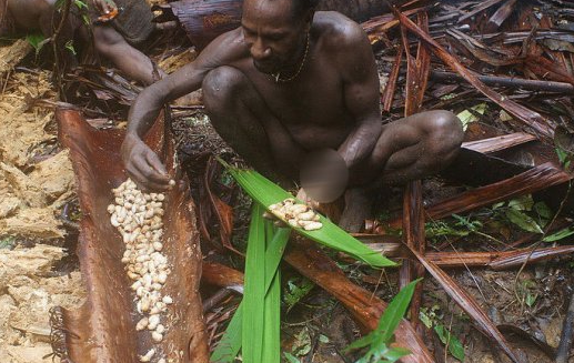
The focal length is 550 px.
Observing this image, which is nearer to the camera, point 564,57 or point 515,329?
point 515,329

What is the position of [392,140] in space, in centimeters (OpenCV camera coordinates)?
(49, -19, 256)

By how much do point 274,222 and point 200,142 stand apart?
1012mm

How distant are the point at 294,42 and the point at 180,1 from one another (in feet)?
5.92

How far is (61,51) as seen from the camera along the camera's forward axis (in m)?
3.65

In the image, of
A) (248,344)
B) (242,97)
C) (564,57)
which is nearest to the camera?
(248,344)

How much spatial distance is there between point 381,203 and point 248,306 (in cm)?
98

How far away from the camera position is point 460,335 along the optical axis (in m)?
2.31

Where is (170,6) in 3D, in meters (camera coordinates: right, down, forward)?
(-0.78, -1.17, 3.79)

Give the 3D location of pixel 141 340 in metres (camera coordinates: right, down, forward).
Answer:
(-0.59, 0.65, 2.21)

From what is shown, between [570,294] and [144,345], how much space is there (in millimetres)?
1889

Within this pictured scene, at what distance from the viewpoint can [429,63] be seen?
3.33 m

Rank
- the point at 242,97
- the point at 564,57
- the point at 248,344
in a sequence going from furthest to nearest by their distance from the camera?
the point at 564,57, the point at 242,97, the point at 248,344

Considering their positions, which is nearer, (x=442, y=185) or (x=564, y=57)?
(x=442, y=185)

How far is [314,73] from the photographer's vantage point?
2.47 m

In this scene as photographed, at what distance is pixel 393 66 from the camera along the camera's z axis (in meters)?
3.46

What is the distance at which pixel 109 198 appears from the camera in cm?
268

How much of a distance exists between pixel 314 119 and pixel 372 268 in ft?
2.51

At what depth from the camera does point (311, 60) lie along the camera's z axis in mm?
2431

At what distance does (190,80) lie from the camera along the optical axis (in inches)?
103

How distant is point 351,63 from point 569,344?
1515 mm

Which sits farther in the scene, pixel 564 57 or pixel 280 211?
pixel 564 57

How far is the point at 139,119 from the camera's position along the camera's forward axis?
8.43 feet
